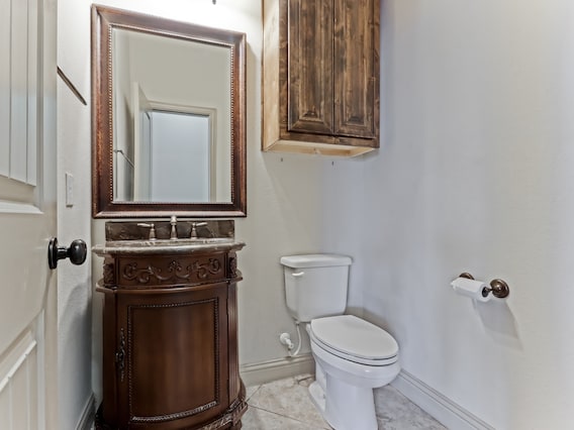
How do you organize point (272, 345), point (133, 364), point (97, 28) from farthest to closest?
point (272, 345)
point (97, 28)
point (133, 364)

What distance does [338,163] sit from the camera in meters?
2.14

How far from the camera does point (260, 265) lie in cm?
195

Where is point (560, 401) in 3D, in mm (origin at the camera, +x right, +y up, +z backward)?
(965, -660, -1156)

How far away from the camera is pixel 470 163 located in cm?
147

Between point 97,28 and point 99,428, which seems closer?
point 99,428

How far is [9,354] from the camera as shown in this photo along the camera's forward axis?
1.49 ft

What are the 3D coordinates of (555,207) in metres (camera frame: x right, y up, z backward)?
(0.96, 0.03, -1.18)

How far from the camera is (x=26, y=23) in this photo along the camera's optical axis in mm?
521

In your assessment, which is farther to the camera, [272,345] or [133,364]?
[272,345]

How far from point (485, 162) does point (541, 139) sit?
21 centimetres

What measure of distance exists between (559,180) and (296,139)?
1.14m

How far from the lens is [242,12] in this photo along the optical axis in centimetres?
191

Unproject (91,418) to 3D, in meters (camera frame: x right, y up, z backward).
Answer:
(-0.94, -0.98, -1.48)

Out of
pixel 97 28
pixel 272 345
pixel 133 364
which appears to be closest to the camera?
pixel 133 364

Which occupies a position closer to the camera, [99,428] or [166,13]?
[99,428]

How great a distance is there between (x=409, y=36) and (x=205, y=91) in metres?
1.20

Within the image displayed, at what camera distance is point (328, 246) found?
212cm

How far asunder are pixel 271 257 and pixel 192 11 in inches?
59.9

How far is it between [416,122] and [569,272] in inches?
38.7

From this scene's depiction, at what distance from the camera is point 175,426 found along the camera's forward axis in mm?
1273

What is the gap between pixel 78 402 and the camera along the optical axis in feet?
4.30

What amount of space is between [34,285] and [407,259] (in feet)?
5.63
